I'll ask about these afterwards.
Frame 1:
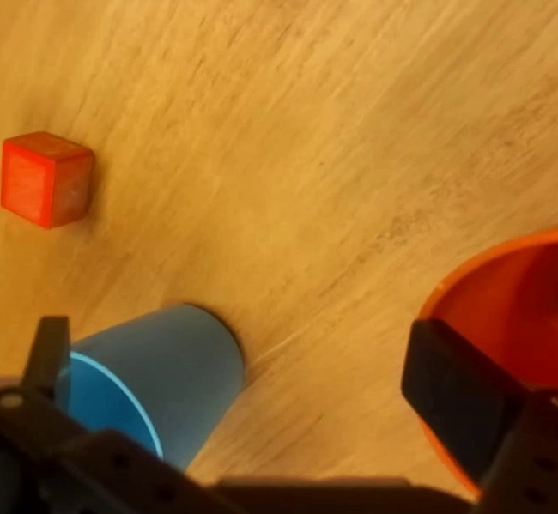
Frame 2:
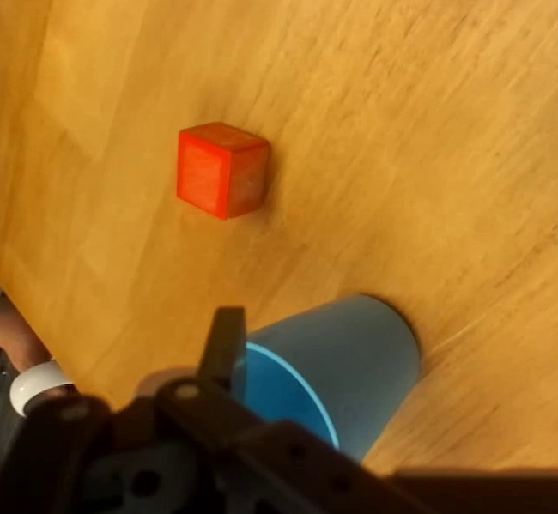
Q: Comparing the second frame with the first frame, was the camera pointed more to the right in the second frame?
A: no
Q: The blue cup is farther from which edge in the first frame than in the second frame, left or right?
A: right
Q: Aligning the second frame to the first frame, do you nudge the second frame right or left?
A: left
